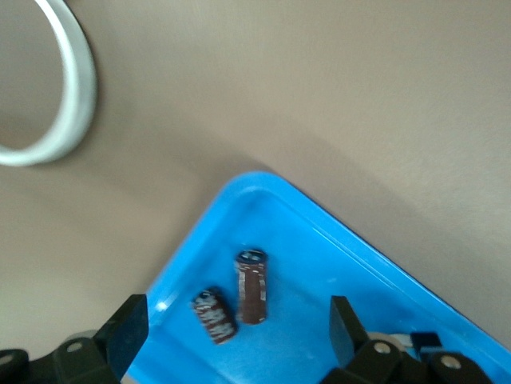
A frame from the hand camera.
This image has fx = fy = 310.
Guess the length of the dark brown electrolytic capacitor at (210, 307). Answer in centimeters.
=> Approximately 5.0 cm.
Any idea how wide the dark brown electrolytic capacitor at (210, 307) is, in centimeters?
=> I'd put it at 2.7 cm.
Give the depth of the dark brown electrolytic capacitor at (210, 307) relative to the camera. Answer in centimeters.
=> Roughly 28.1 cm.
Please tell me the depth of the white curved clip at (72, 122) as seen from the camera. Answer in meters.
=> Maybe 0.264 m.
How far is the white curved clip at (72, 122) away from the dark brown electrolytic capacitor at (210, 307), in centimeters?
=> Looks like 20.3 cm.
